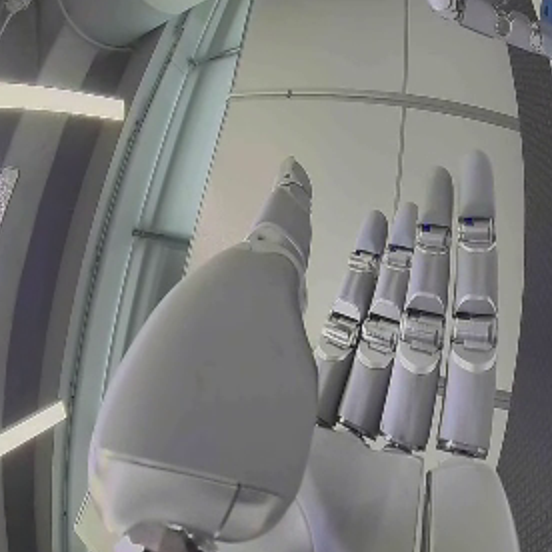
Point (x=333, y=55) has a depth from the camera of 107.3 centimeters.
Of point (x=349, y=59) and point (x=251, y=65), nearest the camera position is point (x=349, y=59).
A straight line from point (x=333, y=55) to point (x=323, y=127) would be 32.1 centimeters long.
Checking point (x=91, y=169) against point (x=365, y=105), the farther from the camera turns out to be point (x=91, y=169).
